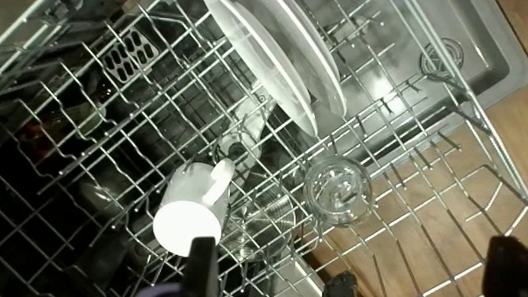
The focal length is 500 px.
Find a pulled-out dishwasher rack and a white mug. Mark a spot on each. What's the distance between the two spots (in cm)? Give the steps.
Pulled-out dishwasher rack: pixel (508, 161), depth ≈ 50.8 cm
White mug: pixel (184, 220), depth ≈ 57.9 cm
Gap across the image ≈ 34.8 cm
Depth gap = 57.9 − 50.8 = 7.1 cm
Distance = √(gap across the image² + depth gap²) = √(34.8² + 7.1²) = 35.5 cm
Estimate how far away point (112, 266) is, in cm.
69.5
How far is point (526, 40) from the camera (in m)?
1.12
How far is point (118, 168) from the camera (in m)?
0.69
